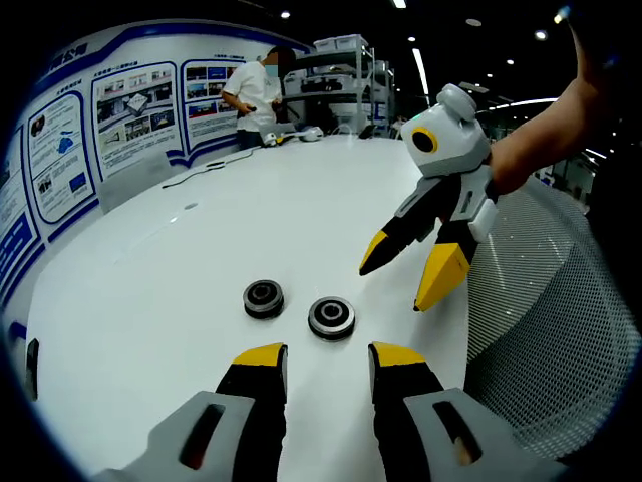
Which has the larger depth value, point (224, 138) or point (217, 164)? -> Point (224, 138)
Would you say point (266, 156) sits under 150 cm away from the camera? -> Yes
Identify whichever of point (175, 220) and point (172, 379) lies farther from the camera. -> Point (175, 220)
I'm wondering how far point (320, 101) is from point (224, 138). -> Roughly 141.9 cm
Please report the distance between the lens and point (198, 287). -> Roughly 23.5 cm
Tell me the distance between the camera and point (320, 101). -> Roughly 250.9 cm
How distant is point (198, 287) from point (172, 379)? -> Roughly 12.7 cm
